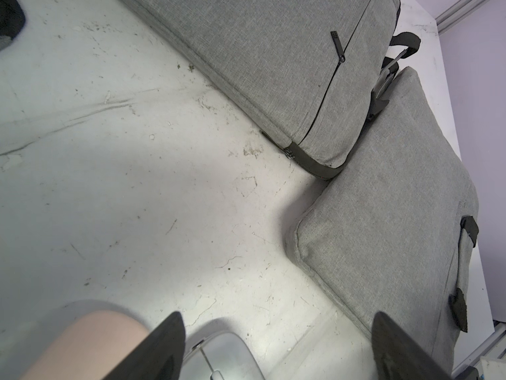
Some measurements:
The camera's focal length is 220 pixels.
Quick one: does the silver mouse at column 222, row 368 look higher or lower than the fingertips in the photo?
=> lower
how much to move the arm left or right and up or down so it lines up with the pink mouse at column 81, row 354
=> 0.110 m to the left; 0.038 m down
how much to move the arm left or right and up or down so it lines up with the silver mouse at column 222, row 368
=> 0.044 m to the left; 0.088 m down
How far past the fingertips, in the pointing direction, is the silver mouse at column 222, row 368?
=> about 0.030 m
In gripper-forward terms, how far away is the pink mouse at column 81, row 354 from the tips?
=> about 0.010 m
